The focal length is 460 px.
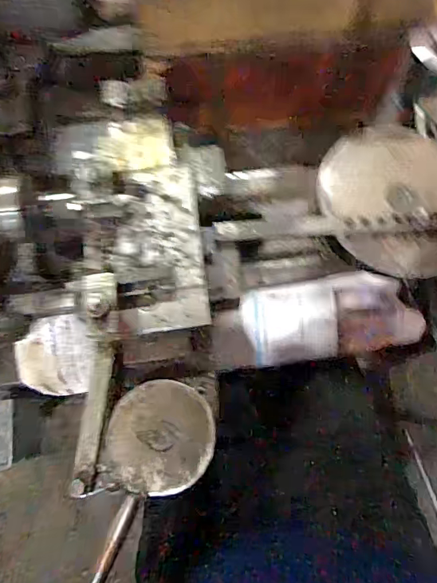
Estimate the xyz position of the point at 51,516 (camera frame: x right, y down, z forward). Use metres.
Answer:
(-0.472, 0.633, 1.366)

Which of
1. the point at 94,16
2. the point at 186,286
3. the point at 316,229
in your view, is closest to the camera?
the point at 186,286

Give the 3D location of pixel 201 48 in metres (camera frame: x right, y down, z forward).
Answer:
(-0.019, -0.296, 0.536)

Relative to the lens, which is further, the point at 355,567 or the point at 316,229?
the point at 355,567

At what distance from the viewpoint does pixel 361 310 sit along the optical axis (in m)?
0.602

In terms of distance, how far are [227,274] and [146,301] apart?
105 millimetres

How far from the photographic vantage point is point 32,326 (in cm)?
61.2

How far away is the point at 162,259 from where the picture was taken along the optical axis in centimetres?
45.3

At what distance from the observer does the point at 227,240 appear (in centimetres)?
51.1

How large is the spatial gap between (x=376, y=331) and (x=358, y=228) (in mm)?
167

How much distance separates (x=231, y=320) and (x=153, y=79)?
0.316m

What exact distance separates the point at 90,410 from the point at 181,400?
8.6cm

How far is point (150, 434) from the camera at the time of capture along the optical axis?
438 mm

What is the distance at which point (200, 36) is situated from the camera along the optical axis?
0.531 metres

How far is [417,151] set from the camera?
1.763ft

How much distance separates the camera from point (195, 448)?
0.433 metres

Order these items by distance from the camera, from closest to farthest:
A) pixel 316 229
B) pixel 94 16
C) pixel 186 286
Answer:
pixel 186 286
pixel 316 229
pixel 94 16

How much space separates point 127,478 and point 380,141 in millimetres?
481

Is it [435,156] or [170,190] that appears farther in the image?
[435,156]

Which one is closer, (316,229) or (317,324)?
(316,229)

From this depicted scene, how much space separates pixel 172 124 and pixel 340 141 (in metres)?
0.214

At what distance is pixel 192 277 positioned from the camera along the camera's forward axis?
448 millimetres

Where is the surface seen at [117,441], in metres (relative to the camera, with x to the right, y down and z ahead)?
(-0.093, 0.139, 0.441)
